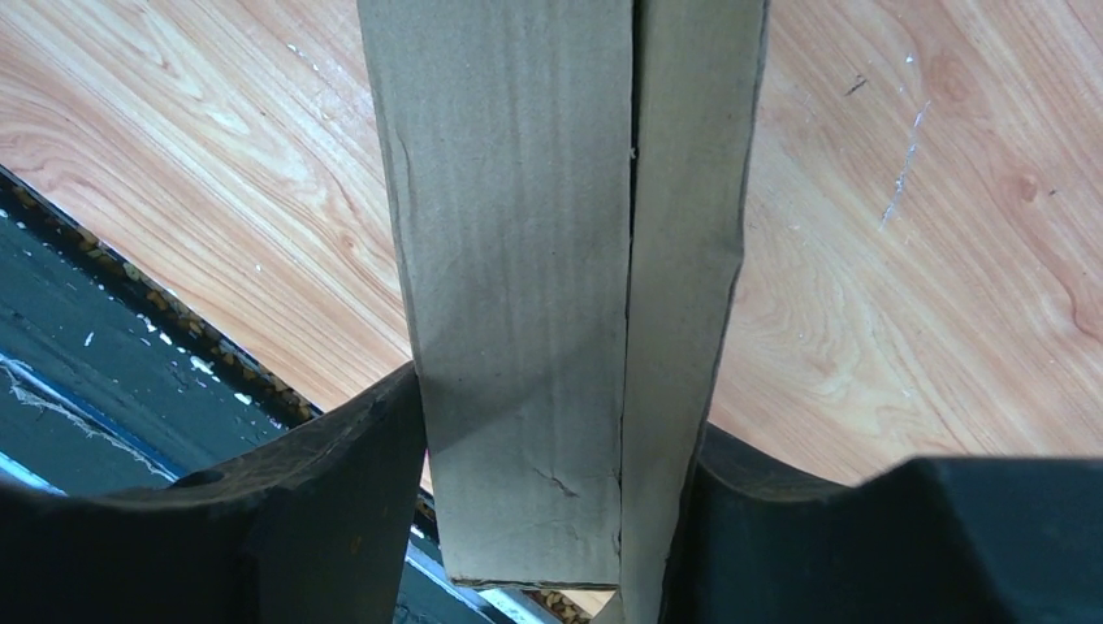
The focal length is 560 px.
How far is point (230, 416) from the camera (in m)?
0.258
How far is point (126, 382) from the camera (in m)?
0.255
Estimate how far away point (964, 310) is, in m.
0.210
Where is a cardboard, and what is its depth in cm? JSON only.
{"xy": [500, 74], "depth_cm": 9.7}
